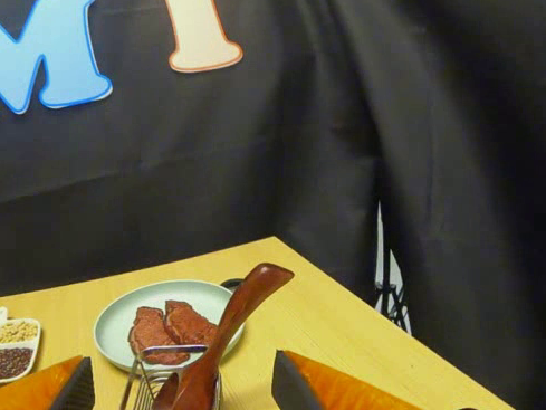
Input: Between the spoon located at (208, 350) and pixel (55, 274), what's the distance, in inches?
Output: 21 inches
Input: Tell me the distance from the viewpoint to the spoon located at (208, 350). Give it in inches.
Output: 10 inches
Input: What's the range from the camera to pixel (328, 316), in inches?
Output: 18 inches
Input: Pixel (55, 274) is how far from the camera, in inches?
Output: 25 inches
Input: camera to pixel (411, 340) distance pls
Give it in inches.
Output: 16 inches
